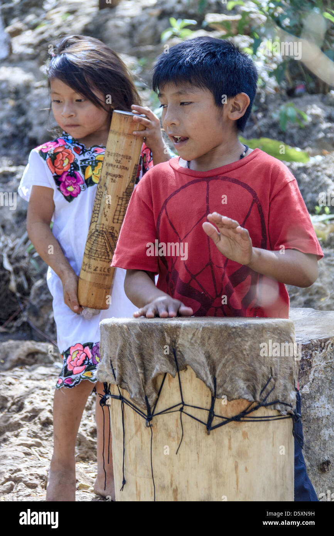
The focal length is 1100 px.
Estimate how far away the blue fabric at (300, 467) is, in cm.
345.1
